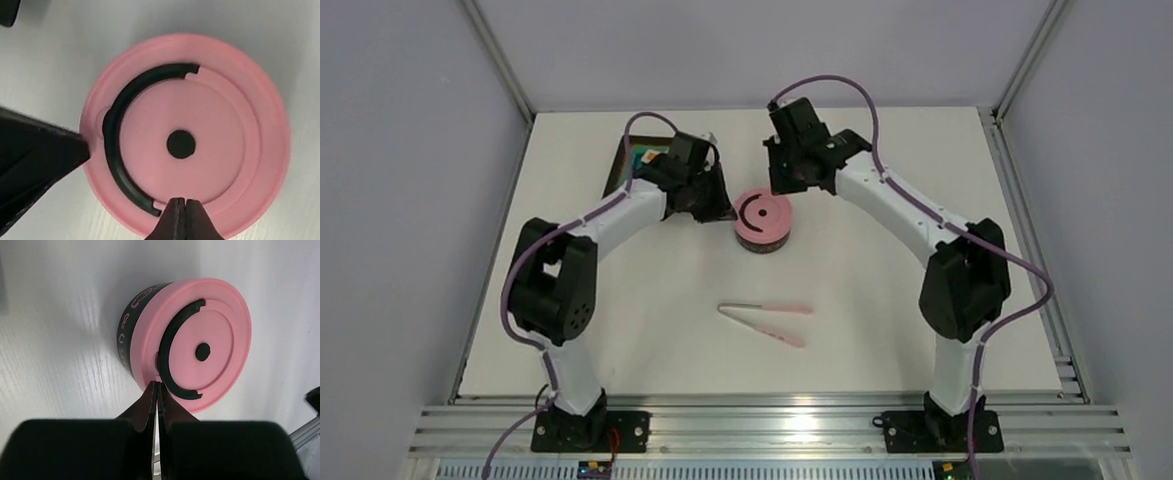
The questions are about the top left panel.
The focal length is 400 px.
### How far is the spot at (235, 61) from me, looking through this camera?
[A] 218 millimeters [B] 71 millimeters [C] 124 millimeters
A

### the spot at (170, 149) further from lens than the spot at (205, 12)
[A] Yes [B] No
B

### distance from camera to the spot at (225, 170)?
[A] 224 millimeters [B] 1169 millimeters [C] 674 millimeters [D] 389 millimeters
A

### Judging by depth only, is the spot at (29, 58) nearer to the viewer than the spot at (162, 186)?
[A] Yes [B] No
B

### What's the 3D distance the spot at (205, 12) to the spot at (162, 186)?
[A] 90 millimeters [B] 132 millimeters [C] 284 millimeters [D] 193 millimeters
B

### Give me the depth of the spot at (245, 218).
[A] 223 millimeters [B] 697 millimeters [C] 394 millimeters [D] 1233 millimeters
A

